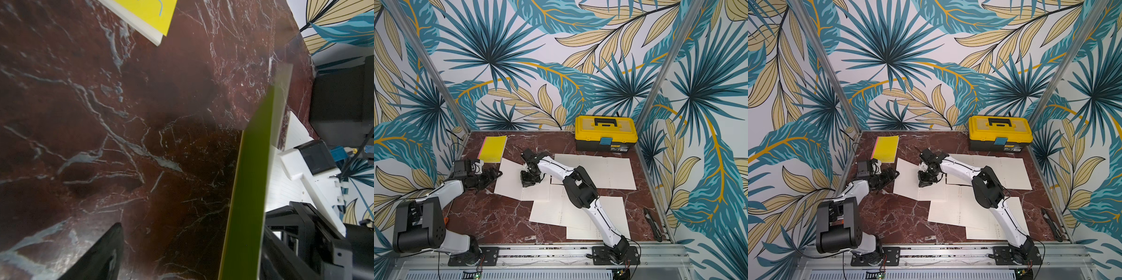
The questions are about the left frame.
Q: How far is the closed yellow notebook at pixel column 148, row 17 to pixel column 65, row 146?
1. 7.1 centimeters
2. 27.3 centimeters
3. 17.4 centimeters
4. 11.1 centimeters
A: 4
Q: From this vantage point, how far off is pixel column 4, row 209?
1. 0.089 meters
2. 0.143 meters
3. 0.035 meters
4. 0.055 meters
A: 1
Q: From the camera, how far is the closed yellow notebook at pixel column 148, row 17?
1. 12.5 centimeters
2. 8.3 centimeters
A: 1
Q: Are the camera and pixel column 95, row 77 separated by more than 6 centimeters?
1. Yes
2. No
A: 1
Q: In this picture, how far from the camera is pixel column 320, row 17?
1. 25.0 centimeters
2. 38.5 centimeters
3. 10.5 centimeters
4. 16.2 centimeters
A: 2
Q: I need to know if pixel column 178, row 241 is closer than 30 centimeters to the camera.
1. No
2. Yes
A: 2
